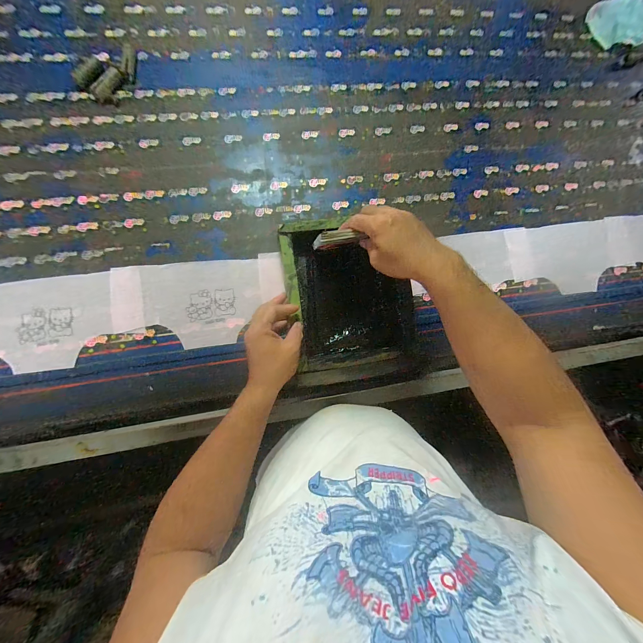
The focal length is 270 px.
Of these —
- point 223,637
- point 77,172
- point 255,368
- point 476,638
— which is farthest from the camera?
point 77,172

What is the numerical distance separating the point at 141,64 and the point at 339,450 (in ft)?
2.557

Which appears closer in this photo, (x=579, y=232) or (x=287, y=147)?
(x=287, y=147)

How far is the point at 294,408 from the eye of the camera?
44.9 cm

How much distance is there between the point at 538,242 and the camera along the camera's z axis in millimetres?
581

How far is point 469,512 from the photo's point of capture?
26.1 centimetres

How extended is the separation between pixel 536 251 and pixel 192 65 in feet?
2.649

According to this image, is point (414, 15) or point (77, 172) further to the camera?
point (414, 15)

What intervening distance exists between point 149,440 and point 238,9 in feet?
2.885

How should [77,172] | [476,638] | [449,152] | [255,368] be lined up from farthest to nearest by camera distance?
[449,152] > [77,172] > [255,368] > [476,638]

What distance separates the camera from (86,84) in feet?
1.644

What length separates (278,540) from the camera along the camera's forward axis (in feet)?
0.822

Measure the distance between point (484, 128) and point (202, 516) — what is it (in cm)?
87.9

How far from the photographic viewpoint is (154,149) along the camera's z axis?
51.1 centimetres

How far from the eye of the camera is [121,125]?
20.18 inches

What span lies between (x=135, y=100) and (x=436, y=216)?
24.68 inches

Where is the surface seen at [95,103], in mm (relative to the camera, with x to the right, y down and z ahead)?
(-423, -408, 508)

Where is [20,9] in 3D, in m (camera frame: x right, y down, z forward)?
(-0.579, -0.602, 0.522)

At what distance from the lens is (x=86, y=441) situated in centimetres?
45.9

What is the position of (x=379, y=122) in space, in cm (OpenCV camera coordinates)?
(12.1, -41.7, 56.8)

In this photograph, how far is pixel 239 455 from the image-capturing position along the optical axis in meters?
0.369

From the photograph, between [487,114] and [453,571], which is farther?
[487,114]

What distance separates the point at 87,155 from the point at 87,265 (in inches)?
8.11
